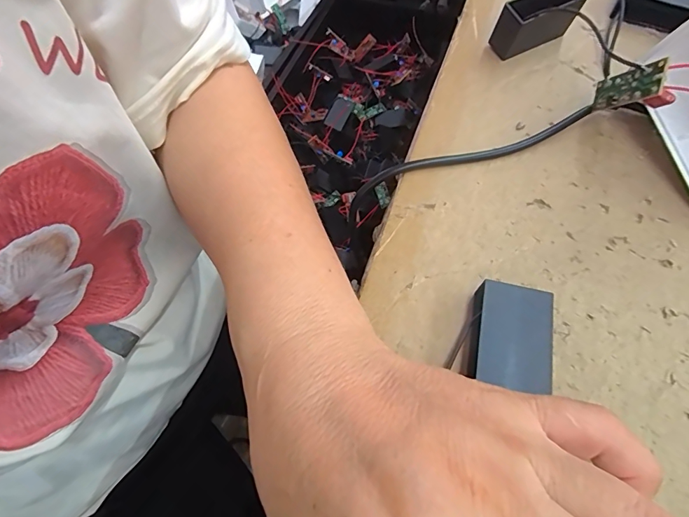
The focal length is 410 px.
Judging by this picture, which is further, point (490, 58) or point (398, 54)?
point (398, 54)

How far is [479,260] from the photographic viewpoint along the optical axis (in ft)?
0.662

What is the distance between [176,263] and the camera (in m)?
0.285

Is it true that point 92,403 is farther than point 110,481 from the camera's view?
No

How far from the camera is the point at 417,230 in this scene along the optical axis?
8.23 inches

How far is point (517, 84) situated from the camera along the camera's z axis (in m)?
0.252

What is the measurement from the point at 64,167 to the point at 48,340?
107mm

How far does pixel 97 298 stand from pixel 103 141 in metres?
0.102

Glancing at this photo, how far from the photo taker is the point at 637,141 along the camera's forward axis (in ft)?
0.754

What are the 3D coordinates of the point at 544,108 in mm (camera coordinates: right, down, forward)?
(116, -87, 242)

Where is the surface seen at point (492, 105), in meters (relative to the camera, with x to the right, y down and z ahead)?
(0.087, -0.090, 0.245)

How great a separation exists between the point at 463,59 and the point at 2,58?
23.9 cm

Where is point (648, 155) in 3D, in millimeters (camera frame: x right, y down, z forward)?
(162, -55, 224)

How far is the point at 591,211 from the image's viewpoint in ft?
0.693

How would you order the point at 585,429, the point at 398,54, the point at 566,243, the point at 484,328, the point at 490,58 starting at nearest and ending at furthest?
the point at 585,429
the point at 484,328
the point at 566,243
the point at 490,58
the point at 398,54

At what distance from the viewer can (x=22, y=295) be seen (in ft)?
0.604

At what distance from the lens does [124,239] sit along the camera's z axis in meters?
0.236

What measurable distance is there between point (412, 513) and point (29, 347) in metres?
0.218

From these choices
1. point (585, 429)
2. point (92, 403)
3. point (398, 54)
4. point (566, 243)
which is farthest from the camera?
point (398, 54)

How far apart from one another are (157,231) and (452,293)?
7.14 inches

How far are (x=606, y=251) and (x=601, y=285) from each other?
0.019 m

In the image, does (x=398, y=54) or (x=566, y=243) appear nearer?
(x=566, y=243)

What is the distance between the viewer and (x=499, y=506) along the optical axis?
0.094 m
